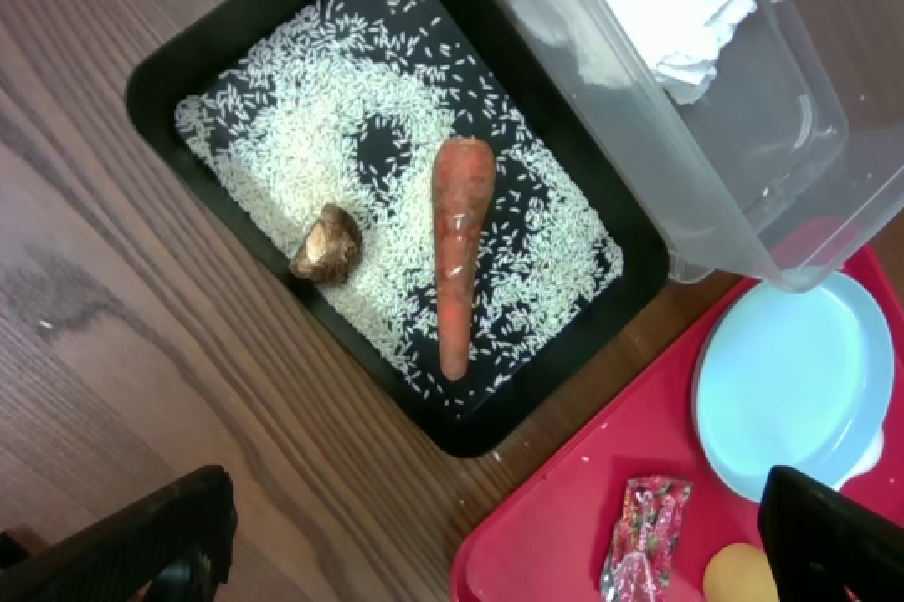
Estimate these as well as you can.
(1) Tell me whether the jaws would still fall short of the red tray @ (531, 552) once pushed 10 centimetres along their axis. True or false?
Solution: True.
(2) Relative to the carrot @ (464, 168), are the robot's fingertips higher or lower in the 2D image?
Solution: Lower.
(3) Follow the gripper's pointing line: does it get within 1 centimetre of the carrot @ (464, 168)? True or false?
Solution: False.
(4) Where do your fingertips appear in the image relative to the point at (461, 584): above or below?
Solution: Above.
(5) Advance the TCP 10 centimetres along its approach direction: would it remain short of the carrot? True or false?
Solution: True.
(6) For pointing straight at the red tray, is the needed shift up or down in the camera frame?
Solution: Down.
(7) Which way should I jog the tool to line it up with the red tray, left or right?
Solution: Right.
